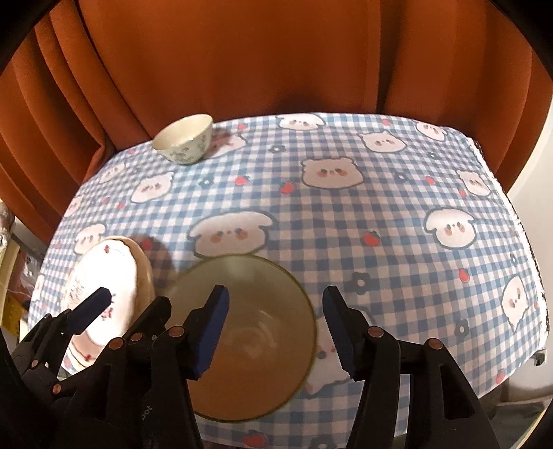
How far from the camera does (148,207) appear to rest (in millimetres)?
334

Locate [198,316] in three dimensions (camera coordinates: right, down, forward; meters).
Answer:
(-0.033, 0.034, 0.083)

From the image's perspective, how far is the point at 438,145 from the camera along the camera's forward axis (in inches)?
14.21

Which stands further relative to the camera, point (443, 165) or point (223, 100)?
point (223, 100)

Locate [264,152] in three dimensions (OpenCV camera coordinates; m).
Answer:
(-0.020, -0.158, 0.376)

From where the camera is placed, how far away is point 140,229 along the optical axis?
1.011 ft

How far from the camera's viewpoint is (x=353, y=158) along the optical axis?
1.133ft

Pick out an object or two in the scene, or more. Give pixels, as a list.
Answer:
- translucent greenish glass bowl [255,300]

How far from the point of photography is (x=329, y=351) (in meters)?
0.191

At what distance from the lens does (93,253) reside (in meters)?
0.229

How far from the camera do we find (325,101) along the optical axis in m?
0.409

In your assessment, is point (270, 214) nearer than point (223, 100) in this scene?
Yes

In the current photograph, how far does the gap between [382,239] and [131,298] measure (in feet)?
1.007

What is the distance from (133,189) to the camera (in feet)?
1.220

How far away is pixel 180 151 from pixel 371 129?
15.69 inches

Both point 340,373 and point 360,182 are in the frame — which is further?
point 360,182

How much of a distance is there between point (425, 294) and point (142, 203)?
1.559ft

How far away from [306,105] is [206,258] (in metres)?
0.402
